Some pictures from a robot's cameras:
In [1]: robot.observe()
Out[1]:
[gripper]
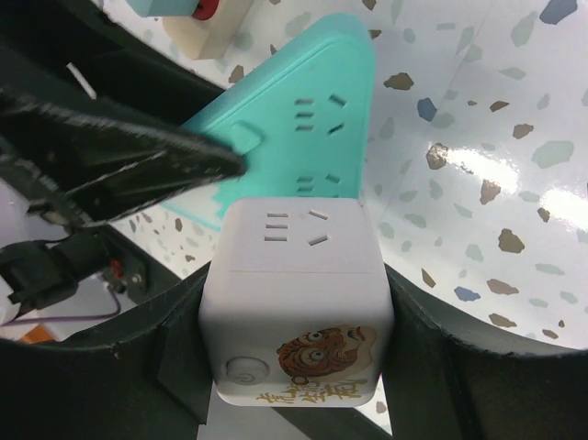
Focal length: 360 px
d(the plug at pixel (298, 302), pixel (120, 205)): 12.4 centimetres
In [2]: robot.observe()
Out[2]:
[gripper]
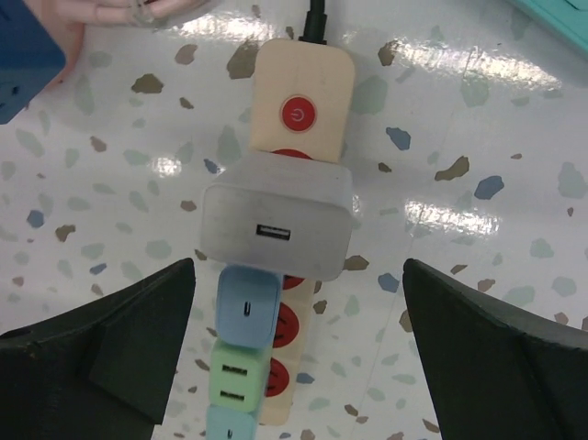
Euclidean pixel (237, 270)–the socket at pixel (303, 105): 8.0 centimetres
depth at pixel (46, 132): 22.3 centimetres
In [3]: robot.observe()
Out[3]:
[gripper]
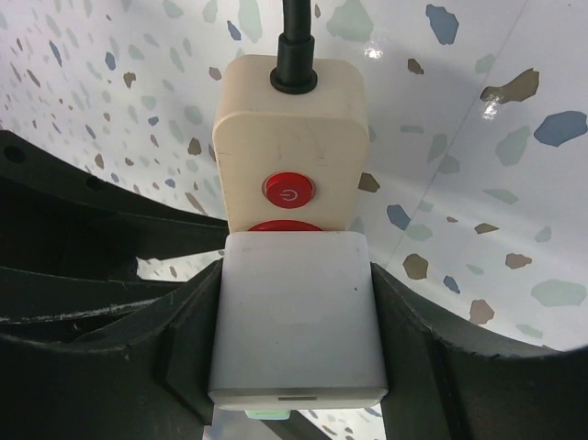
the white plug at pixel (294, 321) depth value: 11.3 centimetres
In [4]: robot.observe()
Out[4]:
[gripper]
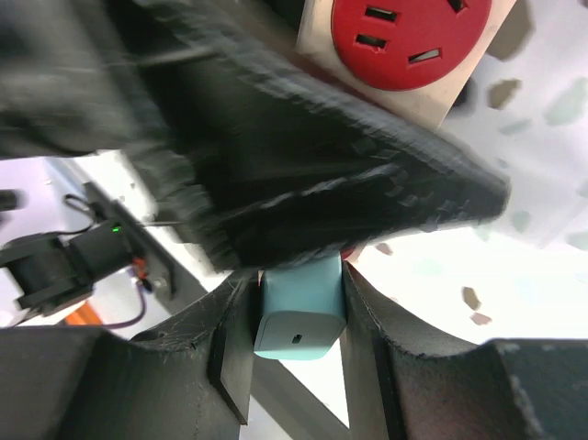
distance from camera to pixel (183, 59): 7.0 centimetres
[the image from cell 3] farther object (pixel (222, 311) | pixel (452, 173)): pixel (452, 173)
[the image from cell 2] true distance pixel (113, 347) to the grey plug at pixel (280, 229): 6.3 centimetres
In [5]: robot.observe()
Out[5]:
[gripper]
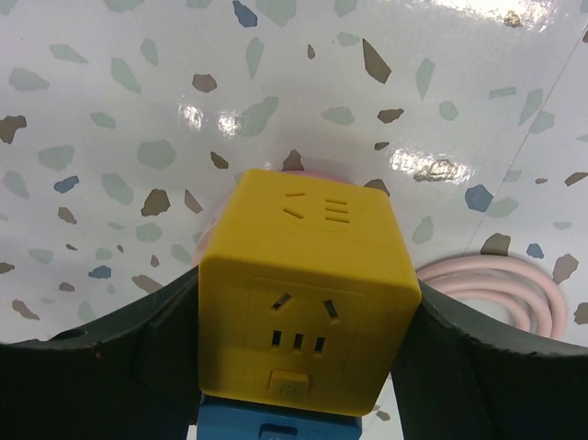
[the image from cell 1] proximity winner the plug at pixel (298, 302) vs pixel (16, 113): the plug at pixel (298, 302)
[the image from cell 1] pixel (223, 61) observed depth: 30.7 centimetres
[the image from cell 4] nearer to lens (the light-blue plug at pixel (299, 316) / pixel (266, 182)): pixel (266, 182)
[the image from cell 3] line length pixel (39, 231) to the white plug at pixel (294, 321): 13.3 centimetres
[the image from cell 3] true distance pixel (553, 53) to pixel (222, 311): 13.7 centimetres
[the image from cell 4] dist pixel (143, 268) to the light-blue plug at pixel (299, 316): 43.2 centimetres
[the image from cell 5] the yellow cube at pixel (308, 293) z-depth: 9.5 centimetres
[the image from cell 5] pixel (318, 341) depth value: 10.5 centimetres
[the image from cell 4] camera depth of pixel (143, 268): 48.8 centimetres
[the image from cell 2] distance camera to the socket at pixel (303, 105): 16.5 centimetres
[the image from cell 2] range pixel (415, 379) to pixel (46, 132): 29.7 centimetres
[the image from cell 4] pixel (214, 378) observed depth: 7.3 centimetres
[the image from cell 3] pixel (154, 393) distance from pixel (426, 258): 15.6 centimetres
